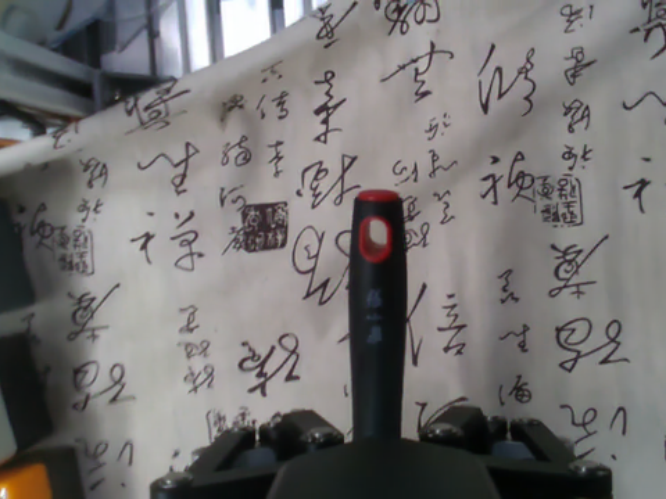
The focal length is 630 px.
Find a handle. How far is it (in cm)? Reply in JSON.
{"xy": [378, 270], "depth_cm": 26.3}
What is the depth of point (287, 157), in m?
0.393
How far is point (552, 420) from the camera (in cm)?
38.3
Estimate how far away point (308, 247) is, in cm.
38.3
